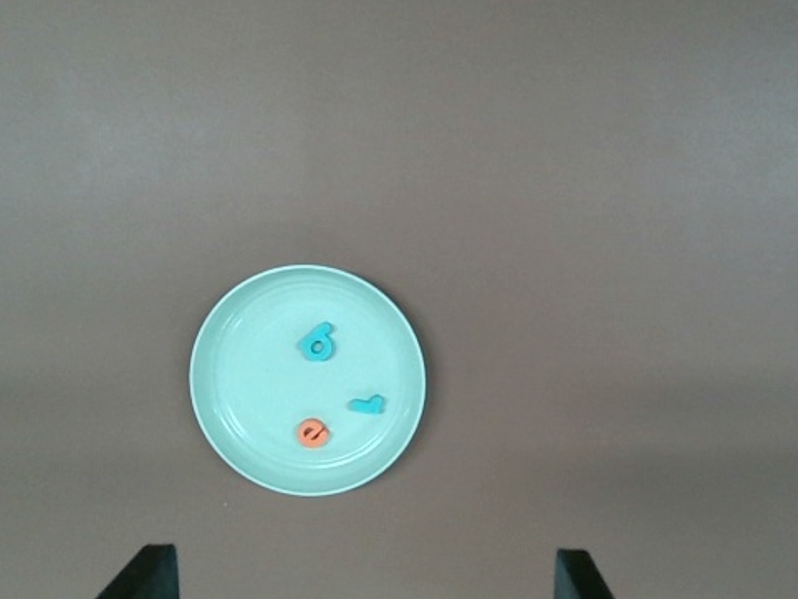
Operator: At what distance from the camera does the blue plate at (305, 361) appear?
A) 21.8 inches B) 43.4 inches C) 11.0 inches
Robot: A) 21.8 inches
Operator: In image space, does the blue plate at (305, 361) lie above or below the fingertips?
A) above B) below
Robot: A) above
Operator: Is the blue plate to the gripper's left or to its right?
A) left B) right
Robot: A) left
